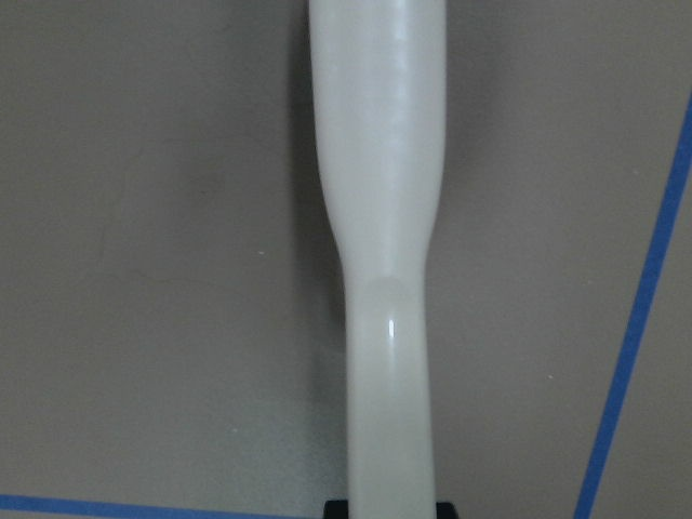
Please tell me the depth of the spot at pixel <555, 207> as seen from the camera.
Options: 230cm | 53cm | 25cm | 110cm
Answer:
25cm
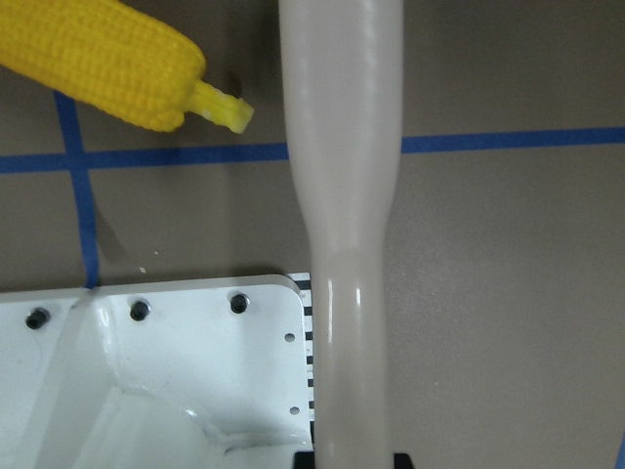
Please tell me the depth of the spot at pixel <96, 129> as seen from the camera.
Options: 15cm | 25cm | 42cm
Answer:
25cm
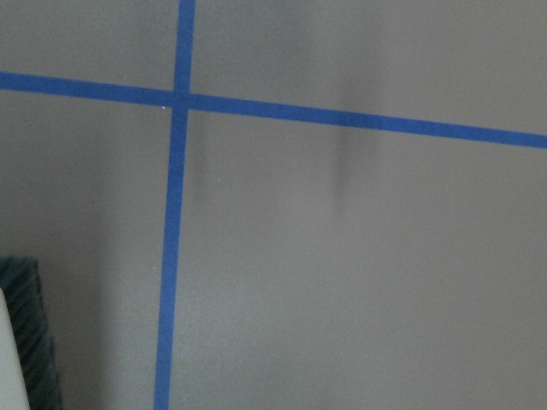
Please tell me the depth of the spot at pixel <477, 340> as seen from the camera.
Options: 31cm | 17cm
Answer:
31cm
